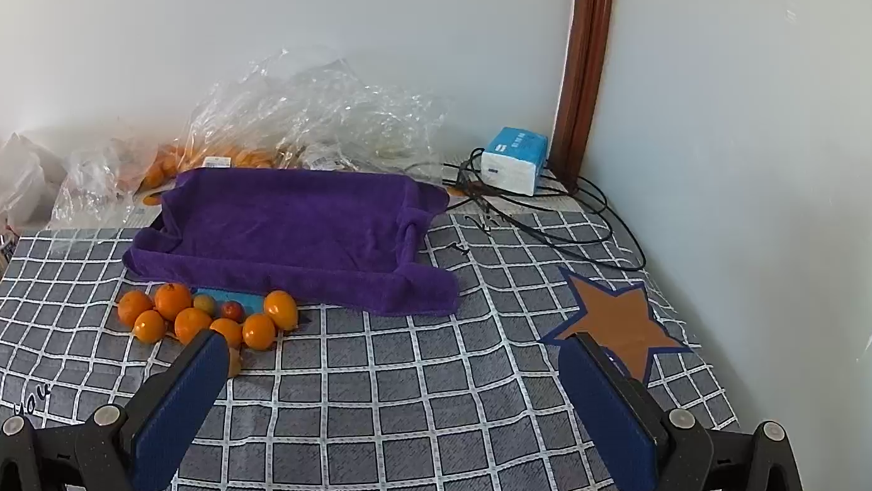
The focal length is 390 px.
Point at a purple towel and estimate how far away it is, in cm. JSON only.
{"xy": [335, 237], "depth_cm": 47.2}
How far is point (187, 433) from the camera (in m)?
0.075
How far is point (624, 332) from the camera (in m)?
0.355
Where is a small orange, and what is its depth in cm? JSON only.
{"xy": [171, 297], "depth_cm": 33.9}
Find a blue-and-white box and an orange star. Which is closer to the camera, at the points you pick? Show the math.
Blue-and-white box: at (514, 158), depth ≈ 56.4 cm
Orange star: at (619, 320), depth ≈ 37.0 cm
Depths: 37.0 < 56.4
Closer to the camera: orange star
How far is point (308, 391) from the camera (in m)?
0.304
